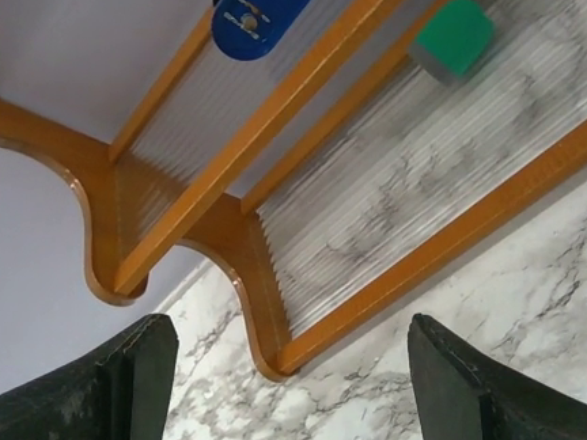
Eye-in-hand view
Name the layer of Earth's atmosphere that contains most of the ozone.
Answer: the stratosphere
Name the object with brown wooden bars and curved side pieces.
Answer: a wooden rack
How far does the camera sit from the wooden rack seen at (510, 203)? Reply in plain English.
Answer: Its depth is about 31.1 cm.
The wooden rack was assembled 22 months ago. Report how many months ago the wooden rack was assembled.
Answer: The wooden rack was assembled 22 months ago.
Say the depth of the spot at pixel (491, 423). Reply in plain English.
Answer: The depth is 7.9 cm.
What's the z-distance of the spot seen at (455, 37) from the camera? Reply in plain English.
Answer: About 36.5 cm.
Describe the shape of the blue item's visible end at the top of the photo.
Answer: rounded
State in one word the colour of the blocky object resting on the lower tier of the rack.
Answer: Green
